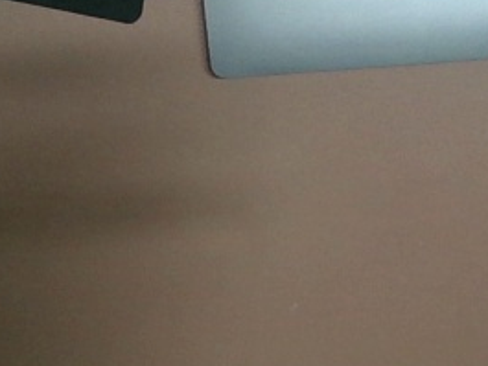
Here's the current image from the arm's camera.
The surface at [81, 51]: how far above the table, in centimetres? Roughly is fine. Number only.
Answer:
0
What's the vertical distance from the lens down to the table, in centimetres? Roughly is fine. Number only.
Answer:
53
